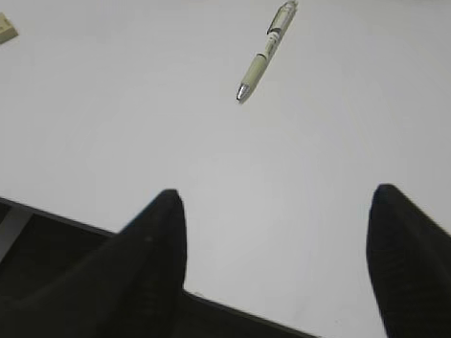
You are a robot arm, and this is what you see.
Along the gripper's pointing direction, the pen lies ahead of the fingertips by 33.9 cm.
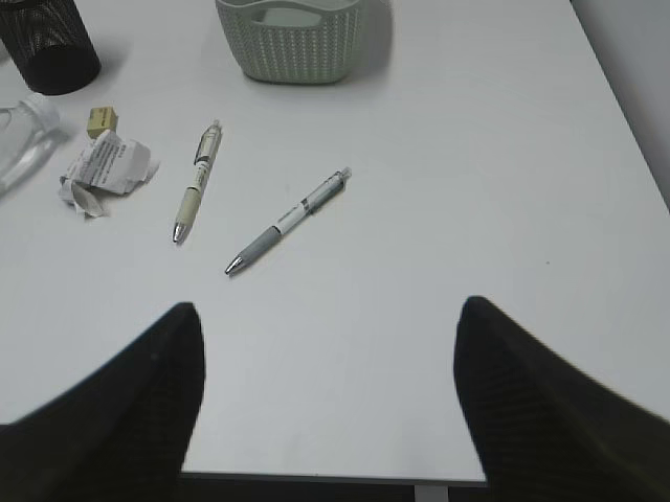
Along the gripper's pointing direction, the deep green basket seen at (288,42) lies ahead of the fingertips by 41.4 cm.
